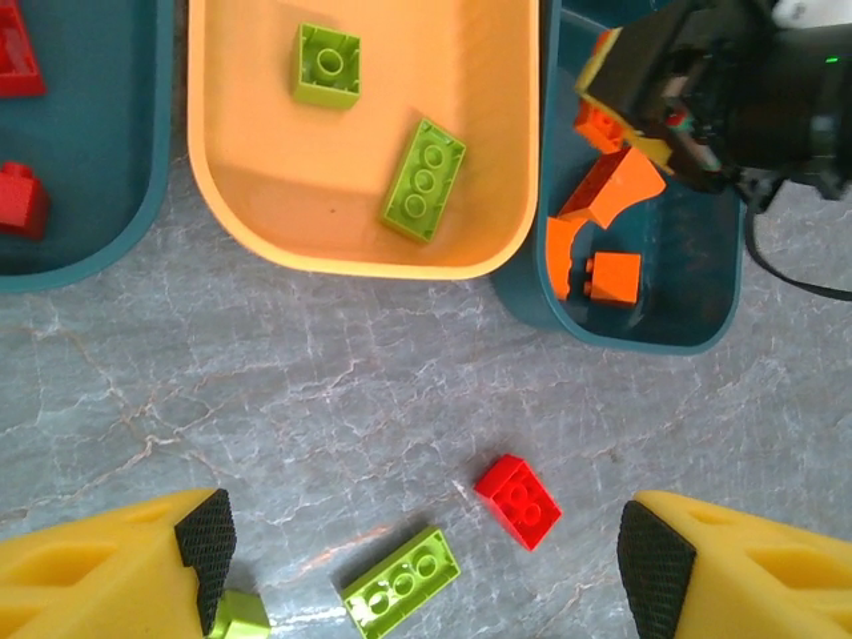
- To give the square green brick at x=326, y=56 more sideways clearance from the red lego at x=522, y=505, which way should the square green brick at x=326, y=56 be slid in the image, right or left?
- Left
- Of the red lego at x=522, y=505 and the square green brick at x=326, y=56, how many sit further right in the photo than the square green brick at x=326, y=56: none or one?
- One
